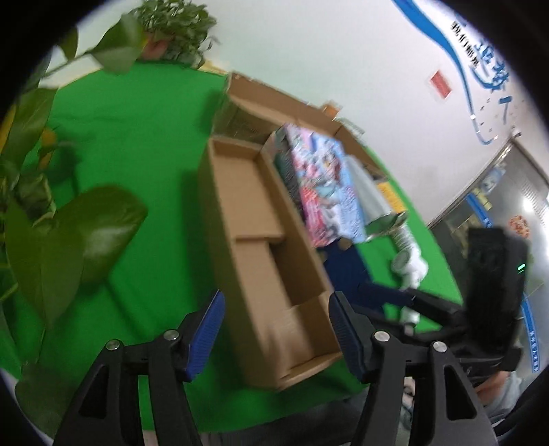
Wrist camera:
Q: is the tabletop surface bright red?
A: no, it's green
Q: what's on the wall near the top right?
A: there are blue curvy markings on the white wall.
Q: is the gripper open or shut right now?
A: it's open
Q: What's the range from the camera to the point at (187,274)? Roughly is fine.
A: 18 cm.
